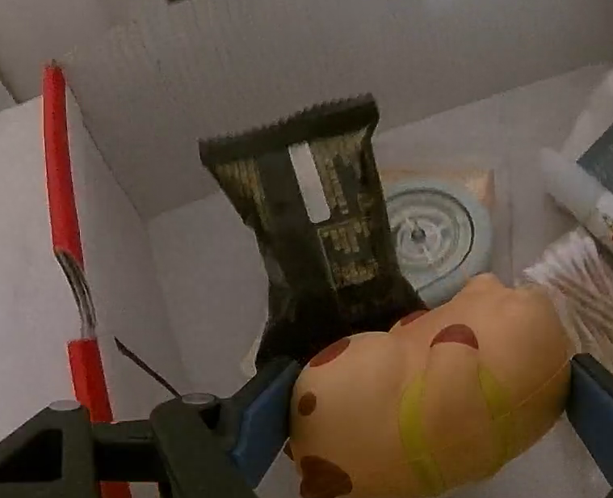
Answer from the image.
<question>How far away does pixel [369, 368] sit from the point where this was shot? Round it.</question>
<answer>13 cm</answer>
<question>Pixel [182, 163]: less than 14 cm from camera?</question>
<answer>No</answer>
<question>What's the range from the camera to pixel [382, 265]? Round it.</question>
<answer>17 cm</answer>
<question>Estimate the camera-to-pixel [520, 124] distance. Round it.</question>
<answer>29 cm</answer>
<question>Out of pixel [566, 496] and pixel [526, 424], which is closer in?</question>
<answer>Pixel [526, 424]</answer>
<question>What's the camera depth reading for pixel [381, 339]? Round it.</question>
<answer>14 cm</answer>
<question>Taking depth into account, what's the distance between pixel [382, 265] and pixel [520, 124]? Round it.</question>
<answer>16 cm</answer>
